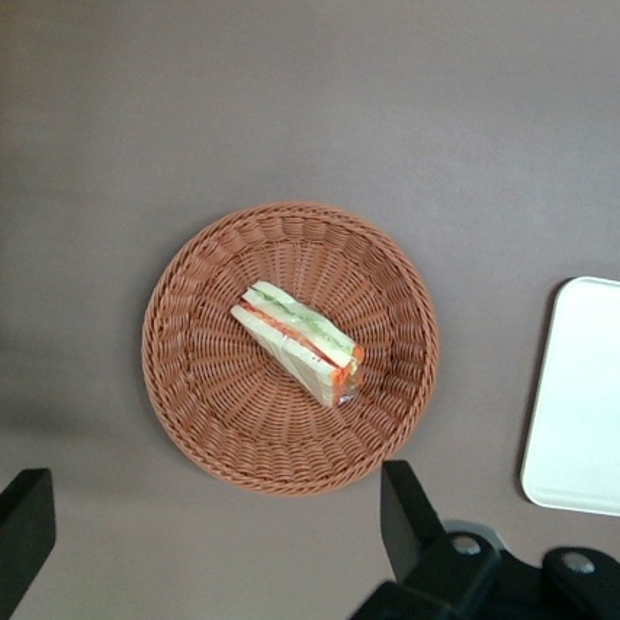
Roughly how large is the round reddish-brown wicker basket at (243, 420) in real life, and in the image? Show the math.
Actual span ~ 29.1 cm
Edges: (143, 348), (437, 348)
Apparent span = 437 - 143 = 294 px
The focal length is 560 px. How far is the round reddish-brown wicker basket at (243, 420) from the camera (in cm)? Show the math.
Distance = focal length * actual span / apparent span = 560 * 29.1 / 294 = 55.4 cm
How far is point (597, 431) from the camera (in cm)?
63.8
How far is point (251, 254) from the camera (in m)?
0.588
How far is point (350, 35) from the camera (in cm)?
59.3
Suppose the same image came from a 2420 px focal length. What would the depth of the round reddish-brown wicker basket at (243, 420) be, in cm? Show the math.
Distance = focal length * actual span / apparent span = 2420 * 29.1 / 294 = 239.5 cm
